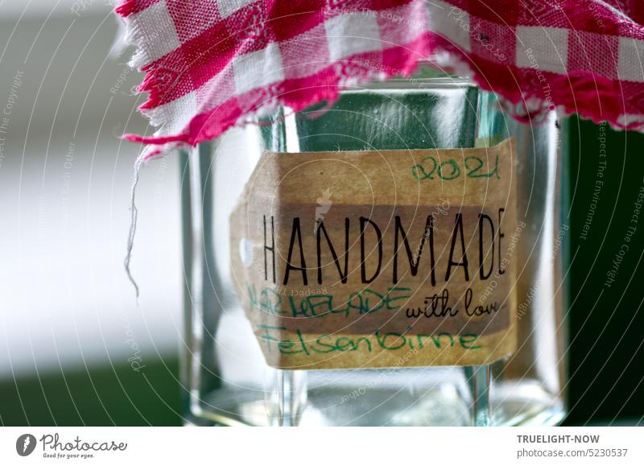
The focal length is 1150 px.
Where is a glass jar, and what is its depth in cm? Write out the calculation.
Position in the image: (361, 377)
Edges: (187, 306), (564, 225)
Size in the image = sqrt((564 - 187)^2 + (306 - 225)^2) = 386 px
Actual size: about 7.3 cm
Depth = focal length * actual size / size in the image = 1150 * 7.3 / 386 = 21.7 cm
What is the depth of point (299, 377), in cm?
21.7
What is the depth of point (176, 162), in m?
0.24
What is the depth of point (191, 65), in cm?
20.1
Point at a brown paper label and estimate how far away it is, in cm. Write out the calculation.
Position in the image: (378, 257)
Edges: (233, 262), (511, 250)
Size in the image = sqrt((511 - 233)^2 + (262 - 250)^2) = 278 px
Actual size: about 5.0 cm
Depth = focal length * actual size / size in the image = 1150 * 5.0 / 278 = 20.7 cm
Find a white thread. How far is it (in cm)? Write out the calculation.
Position in the image: (134, 222)
Edges: (137, 303), (142, 153)
Size in the image = sqrt((142 - 137)^2 + (303 - 153)^2) = 150 px
Actual size: about 2.7 cm
Depth = focal length * actual size / size in the image = 1150 * 2.7 / 150 = 20.7 cm
